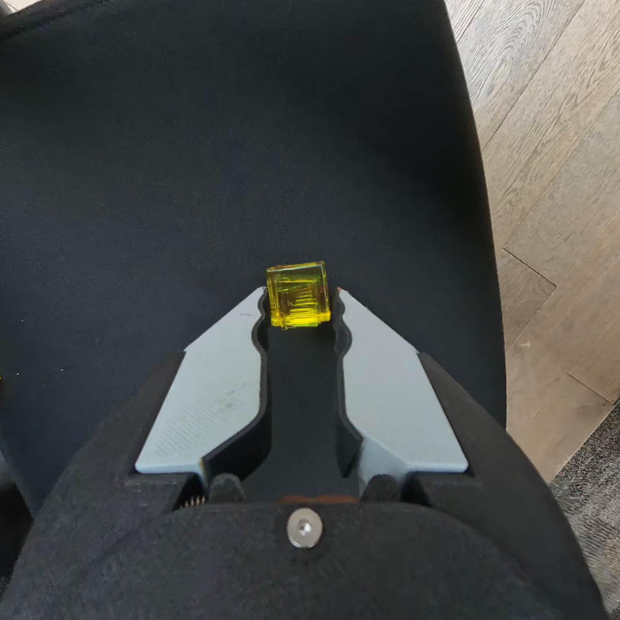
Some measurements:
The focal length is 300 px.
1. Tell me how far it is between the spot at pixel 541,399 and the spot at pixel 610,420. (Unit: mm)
201
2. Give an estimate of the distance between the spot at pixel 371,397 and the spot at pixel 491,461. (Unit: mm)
28
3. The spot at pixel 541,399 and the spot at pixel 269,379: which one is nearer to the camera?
spot at pixel 269,379
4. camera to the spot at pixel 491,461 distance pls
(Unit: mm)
64
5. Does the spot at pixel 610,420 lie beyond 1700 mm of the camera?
No.
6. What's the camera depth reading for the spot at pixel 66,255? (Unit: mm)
220
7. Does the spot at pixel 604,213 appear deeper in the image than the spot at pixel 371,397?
Yes.
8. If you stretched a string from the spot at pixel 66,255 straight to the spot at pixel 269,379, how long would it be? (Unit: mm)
177
